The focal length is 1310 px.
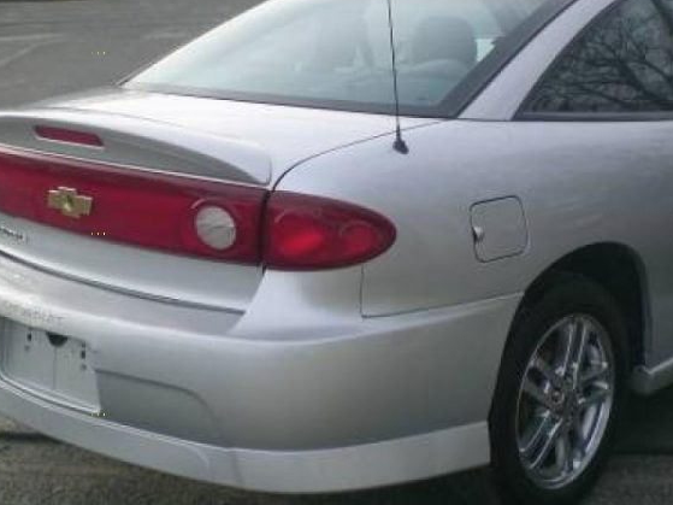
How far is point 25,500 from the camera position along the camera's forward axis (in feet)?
13.0

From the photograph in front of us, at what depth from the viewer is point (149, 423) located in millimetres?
3224

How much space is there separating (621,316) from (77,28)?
63.3 ft

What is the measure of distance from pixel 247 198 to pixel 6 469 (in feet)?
5.22

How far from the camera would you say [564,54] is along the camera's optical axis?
3789 millimetres

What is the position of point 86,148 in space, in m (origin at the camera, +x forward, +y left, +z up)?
(3.42, 0.64, 0.27)

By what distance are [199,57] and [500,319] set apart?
1573mm

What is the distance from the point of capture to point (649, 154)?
151 inches

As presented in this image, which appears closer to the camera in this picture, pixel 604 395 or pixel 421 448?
pixel 421 448

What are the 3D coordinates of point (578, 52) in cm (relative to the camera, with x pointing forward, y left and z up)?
(385, -72, 59)

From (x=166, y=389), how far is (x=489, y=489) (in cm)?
96

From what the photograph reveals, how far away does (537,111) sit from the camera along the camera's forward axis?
362 cm

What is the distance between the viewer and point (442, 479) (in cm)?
387

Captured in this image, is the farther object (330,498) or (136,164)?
(330,498)

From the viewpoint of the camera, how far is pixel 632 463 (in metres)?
4.09

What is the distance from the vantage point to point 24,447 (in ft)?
14.4

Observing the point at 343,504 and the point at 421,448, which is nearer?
the point at 421,448

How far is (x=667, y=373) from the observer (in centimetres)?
402

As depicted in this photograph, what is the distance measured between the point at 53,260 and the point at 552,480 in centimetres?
150

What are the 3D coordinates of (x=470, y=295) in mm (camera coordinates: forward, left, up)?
(3224, -331, -107)

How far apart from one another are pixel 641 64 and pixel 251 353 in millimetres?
1760
